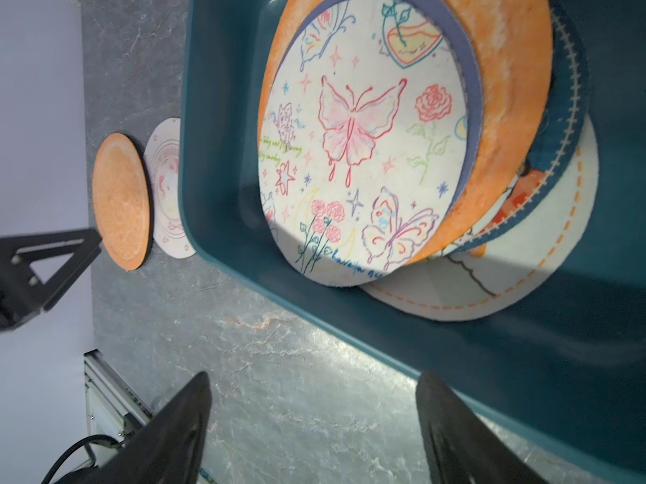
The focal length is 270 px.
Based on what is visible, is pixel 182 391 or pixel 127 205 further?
pixel 127 205

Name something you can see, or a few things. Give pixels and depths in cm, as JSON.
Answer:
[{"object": "butterfly coaster", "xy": [363, 147], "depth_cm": 18.8}]

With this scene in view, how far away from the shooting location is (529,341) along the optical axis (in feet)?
0.575

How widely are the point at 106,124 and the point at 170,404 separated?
0.548m

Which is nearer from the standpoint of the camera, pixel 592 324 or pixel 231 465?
pixel 592 324

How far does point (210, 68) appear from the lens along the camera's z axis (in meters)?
0.228

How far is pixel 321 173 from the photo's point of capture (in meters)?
0.208

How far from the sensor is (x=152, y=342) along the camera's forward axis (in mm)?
446

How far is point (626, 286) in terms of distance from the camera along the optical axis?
0.157 metres

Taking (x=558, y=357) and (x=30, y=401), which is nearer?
(x=558, y=357)

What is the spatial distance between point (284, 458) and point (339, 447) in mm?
85

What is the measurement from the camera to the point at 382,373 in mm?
237

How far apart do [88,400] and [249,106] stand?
31.11 inches

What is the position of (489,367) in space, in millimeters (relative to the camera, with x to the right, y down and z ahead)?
(94, 66, 159)

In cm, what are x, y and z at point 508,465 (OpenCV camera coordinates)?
(4.2, 4.7, 6.5)

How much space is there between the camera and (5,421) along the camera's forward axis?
1.779ft

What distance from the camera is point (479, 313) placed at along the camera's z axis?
0.187 m

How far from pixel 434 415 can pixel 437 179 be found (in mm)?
121
